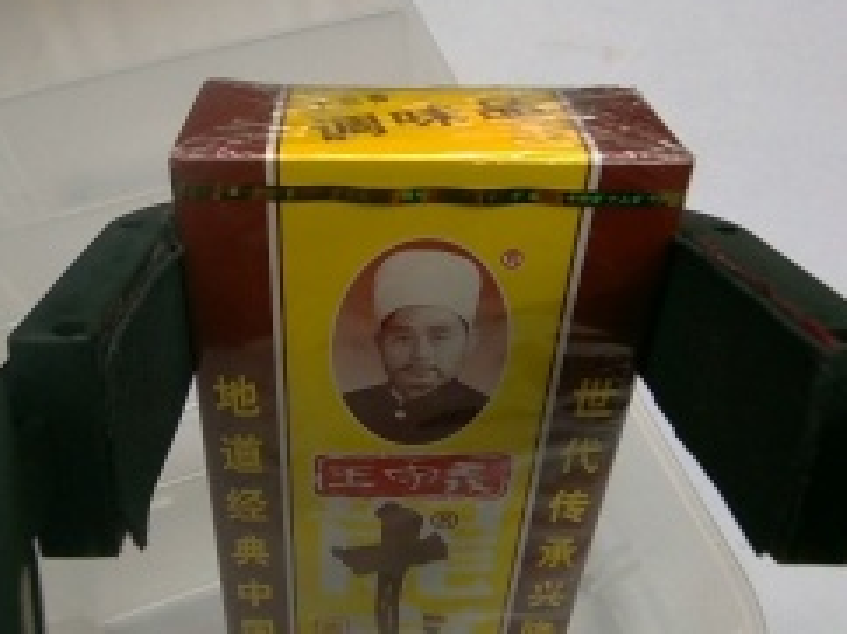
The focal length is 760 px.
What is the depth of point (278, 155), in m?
0.08
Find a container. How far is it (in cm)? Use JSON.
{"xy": [82, 8], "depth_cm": 23.5}
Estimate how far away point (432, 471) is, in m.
0.10
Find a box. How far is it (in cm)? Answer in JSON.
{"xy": [428, 225], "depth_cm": 8.6}
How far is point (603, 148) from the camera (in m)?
0.09
